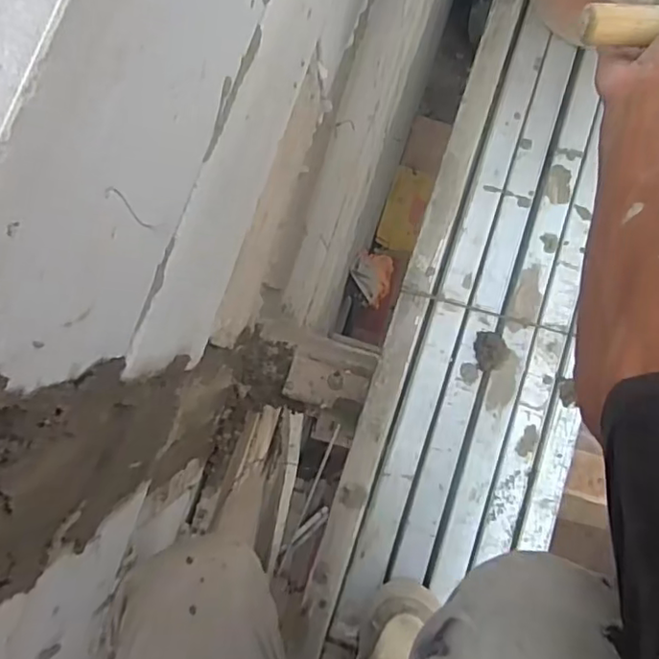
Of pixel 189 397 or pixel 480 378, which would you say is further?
pixel 480 378

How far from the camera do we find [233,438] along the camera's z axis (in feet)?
2.65

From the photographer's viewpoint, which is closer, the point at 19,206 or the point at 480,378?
the point at 19,206

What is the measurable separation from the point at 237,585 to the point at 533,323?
41.2 centimetres

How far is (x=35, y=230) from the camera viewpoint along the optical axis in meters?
0.24

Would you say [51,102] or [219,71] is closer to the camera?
[51,102]

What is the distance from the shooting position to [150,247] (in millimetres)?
366

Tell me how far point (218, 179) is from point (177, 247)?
0.213 feet

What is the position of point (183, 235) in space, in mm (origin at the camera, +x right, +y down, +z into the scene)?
(-99, -67, 410)

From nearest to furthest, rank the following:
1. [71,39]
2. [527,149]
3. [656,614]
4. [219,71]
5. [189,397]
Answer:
[71,39], [656,614], [219,71], [189,397], [527,149]

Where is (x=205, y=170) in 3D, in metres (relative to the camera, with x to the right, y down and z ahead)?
(-0.085, -0.112, 0.406)

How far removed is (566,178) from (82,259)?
1.919 feet

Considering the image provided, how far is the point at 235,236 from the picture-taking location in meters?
0.56

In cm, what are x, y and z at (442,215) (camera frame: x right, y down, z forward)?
(13.9, -14.0, 69.4)

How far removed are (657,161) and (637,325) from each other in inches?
5.49

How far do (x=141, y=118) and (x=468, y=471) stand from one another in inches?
21.49

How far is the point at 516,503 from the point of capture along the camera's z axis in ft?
2.27

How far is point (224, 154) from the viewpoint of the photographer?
0.43 metres

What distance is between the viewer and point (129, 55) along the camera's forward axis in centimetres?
25.5

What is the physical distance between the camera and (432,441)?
2.287ft

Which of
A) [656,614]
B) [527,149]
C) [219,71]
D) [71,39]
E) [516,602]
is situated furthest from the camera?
[527,149]

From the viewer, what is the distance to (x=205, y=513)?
2.659 feet

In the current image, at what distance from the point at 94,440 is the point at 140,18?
0.835ft
